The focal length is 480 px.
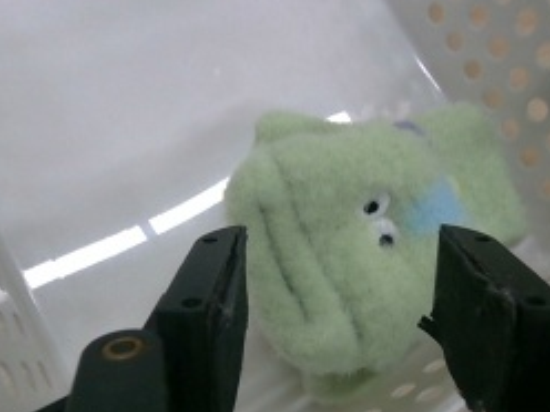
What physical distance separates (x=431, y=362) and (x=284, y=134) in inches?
3.79

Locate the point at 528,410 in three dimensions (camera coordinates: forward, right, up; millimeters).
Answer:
(68, 38, -31)

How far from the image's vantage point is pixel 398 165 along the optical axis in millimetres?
138

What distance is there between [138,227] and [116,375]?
11.7cm

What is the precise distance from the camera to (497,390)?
69mm

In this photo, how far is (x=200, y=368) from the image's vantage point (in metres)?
0.069

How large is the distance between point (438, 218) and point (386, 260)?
2.1 cm

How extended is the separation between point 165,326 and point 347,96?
165 millimetres

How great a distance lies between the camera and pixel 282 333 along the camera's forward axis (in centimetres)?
12.6

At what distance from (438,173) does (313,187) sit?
43mm

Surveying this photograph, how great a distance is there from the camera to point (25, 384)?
0.114 metres

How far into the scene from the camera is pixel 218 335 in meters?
0.072

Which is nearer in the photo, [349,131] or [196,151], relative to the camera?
[349,131]

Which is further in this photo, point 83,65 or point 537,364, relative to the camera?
point 83,65

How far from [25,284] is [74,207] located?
30 millimetres

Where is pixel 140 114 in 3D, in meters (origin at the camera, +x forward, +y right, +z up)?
(0.187, -0.050, 0.035)

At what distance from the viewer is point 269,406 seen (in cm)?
16.4

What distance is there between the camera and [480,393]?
0.245 ft

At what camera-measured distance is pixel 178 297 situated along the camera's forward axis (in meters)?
0.072

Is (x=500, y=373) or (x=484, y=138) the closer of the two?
(x=500, y=373)

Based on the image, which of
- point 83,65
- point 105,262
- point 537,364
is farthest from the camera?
point 83,65

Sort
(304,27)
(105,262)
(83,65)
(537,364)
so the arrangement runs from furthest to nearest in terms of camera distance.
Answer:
(304,27), (83,65), (105,262), (537,364)

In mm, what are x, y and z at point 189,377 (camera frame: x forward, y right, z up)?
(70, -12, -25)
